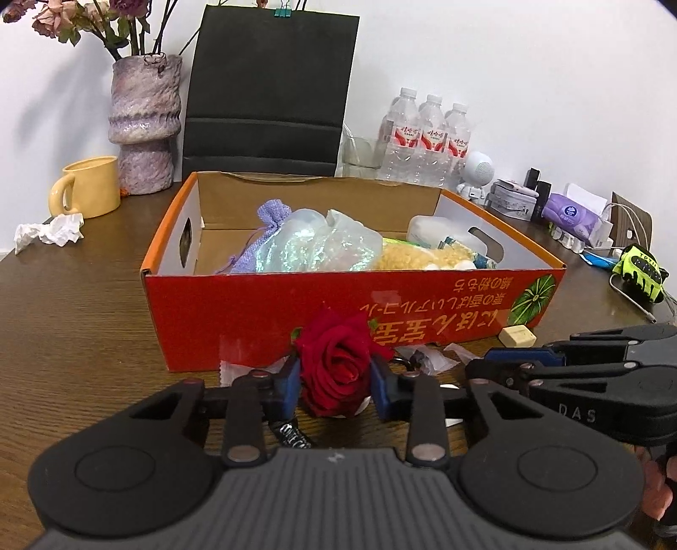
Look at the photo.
How much distance separates the camera from the black paper bag at (270, 85), in meters? Answer in a sentence.
Answer: In camera coordinates, the black paper bag at (270, 85) has a depth of 0.415 metres.
Please tell me the depth of the point at (504, 263) as seen from the camera. I need it in meters. Answer in a sentence.
Answer: From the lens, the point at (504, 263) is about 0.315 metres away.
Judging from the image, how far is the red-orange cardboard box at (261, 308) from the yellow mug at (86, 185), in meters? Answer in a sentence.
Answer: The yellow mug at (86, 185) lies at a distance from the red-orange cardboard box at (261, 308) of about 0.382 metres.
From this vantage point, how far off is the yellow mug at (86, 185), in meters? Answer in a sentence.
Answer: The distance from the camera to the yellow mug at (86, 185) is 0.325 metres.
Depth of the purple vase at (143, 123) from the viewer, in meters? Answer in a sentence.
Answer: The z-distance from the camera to the purple vase at (143, 123) is 0.381 metres.
What distance is the red-orange cardboard box at (261, 308) from the camera at, in meters? Answer in a sentence.
Answer: The red-orange cardboard box at (261, 308) is at a depth of 0.163 metres.
Report the point-to-point distance between the point at (504, 263) and the purple vase at (143, 123). I need it in meters. Answer in a sentence.
Answer: The distance separating the point at (504, 263) and the purple vase at (143, 123) is roughly 0.545 metres.
Range to the point at (529, 287), in meters? Answer in a sentence.
Answer: Measured from the camera, the point at (529, 287) is 0.228 metres away.
